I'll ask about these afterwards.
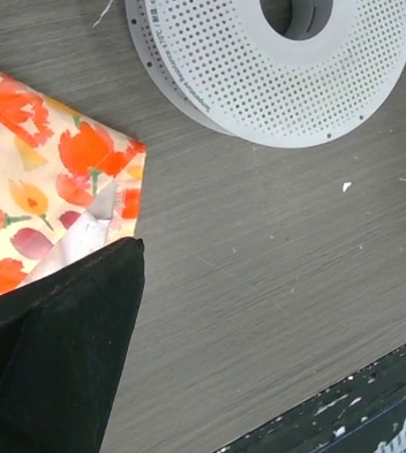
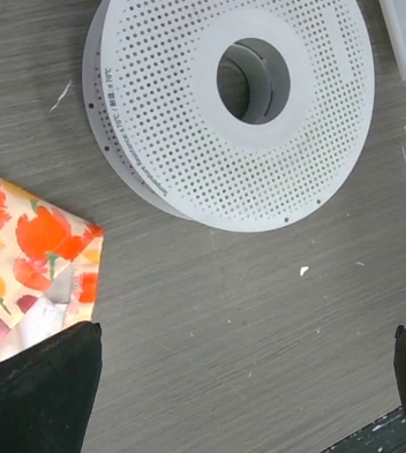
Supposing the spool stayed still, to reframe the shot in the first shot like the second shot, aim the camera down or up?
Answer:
up
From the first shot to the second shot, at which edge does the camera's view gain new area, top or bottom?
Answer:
top
